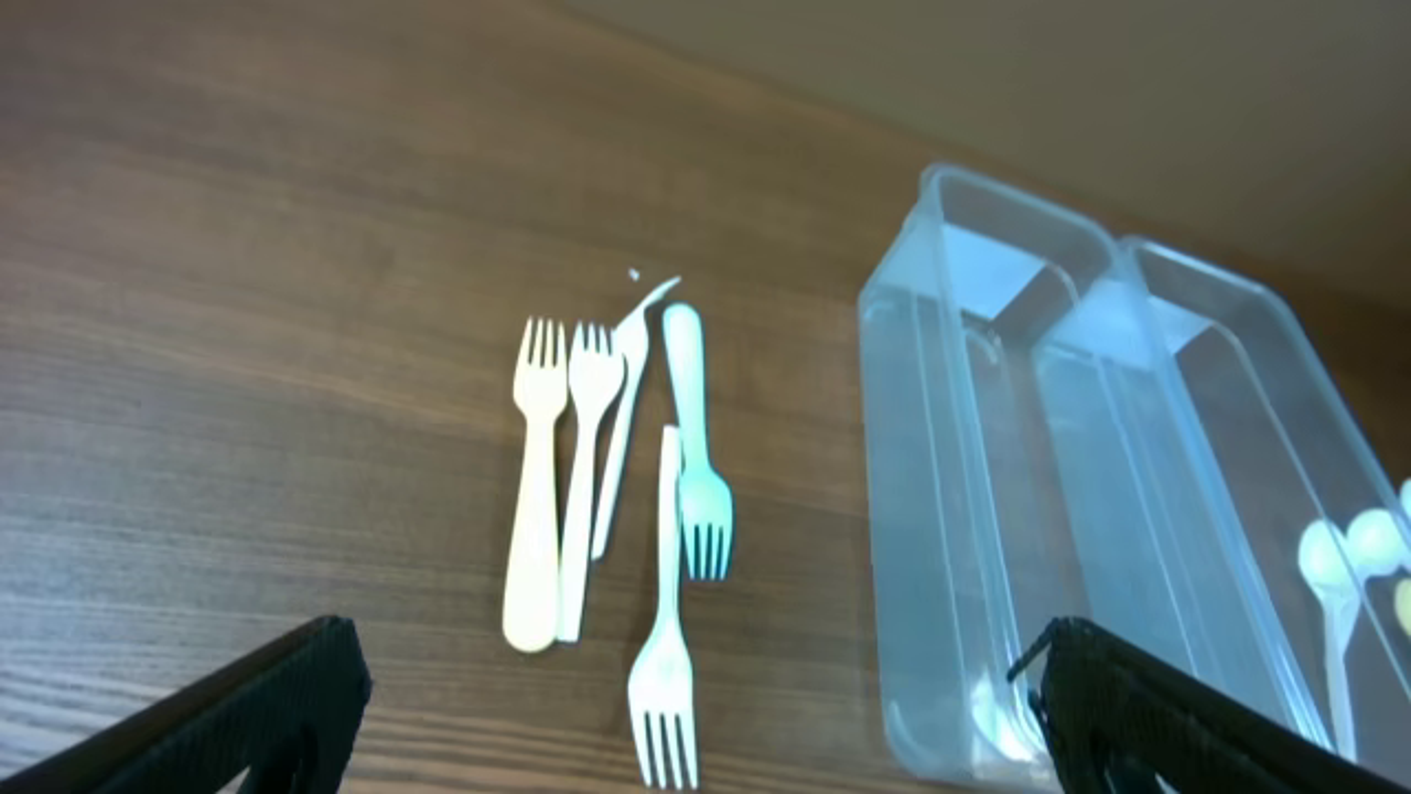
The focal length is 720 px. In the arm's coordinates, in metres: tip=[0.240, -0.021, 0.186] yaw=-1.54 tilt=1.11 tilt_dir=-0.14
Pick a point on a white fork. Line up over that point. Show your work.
White fork: pixel (596, 362)
Going straight down, the gripper lands: below the image
Offset right in the image ≈ 0.006 m
Offset up in the image ≈ 0.193 m
Image right, in the arm's axes = (cos(yaw), sin(yaw)) = (cos(-1.54), sin(-1.54)) = (0.031, -1.000)
Image up, in the arm's axes = (-sin(yaw), cos(yaw)) = (1.000, 0.031)
Move = offset right · image right + offset up · image up = 0.006 · (0.031, -1.000) + 0.193 · (1.000, 0.031) = (0.193, 0.000) m
Goal = tip + move = (0.240, -0.021) + (0.193, 0.000) = (0.433, -0.021) m
Distance to move = √(0.193² + 0.000²) = 0.193 m
Lined up to begin with (within 0.02 m)? 0.193 ≥ 0.02, so no
